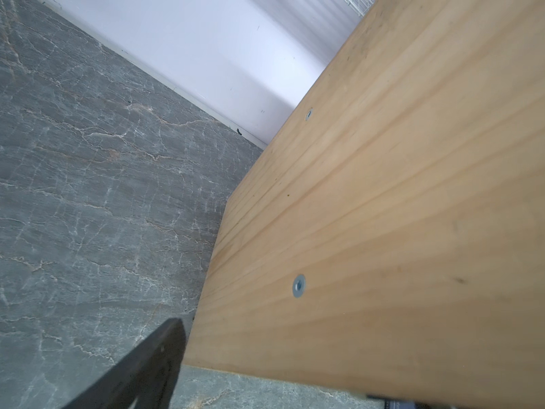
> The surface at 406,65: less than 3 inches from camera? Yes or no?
no
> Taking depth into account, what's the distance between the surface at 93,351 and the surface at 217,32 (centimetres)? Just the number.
39
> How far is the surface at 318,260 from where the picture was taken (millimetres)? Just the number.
105
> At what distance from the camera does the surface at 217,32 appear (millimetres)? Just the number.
345
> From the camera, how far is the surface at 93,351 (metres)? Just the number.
0.22
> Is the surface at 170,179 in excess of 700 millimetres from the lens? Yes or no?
no
